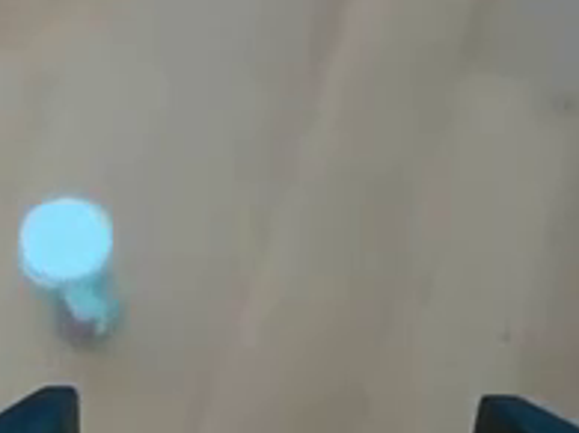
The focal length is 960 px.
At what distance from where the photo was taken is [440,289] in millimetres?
344

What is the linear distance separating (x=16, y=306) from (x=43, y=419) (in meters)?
0.244

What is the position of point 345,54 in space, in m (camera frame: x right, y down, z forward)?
(0.021, -0.063, 0.386)

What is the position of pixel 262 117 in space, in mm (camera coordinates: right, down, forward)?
(-11, -37, 369)

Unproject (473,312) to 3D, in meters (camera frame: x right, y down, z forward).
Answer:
(0.063, 0.034, 0.342)

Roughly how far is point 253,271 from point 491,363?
87 mm

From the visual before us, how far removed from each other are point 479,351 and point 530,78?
4.62 inches

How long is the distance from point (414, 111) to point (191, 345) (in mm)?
128

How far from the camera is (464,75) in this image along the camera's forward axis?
0.387 m

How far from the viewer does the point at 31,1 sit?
0.382 m

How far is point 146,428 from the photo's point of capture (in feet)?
1.015

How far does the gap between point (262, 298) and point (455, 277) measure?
0.227 feet

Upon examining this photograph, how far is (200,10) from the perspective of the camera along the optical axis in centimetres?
38.9

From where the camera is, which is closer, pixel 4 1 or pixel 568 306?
pixel 568 306

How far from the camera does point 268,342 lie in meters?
0.328

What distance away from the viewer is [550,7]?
1.337ft

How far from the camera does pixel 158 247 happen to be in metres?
0.340

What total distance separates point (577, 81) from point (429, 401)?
0.484 ft

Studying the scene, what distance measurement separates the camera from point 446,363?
0.332 m

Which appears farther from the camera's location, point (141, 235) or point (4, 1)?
point (4, 1)
